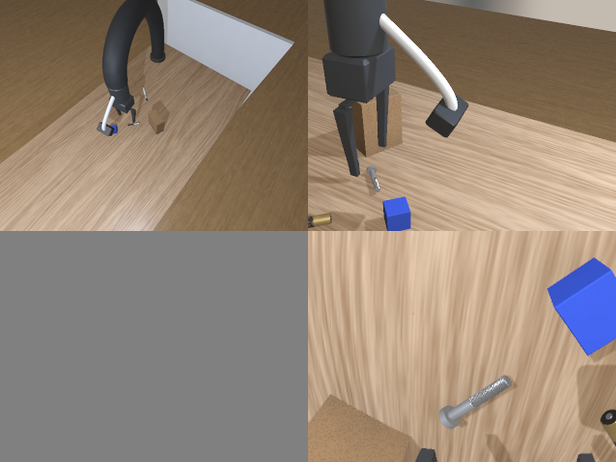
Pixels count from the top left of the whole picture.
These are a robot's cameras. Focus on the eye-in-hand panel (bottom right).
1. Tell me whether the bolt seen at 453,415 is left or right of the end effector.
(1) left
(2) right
1
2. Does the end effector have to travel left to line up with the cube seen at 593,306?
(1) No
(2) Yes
1
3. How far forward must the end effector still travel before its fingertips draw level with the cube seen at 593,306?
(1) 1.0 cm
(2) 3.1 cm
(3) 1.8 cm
2
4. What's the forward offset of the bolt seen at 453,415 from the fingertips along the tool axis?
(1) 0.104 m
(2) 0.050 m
2
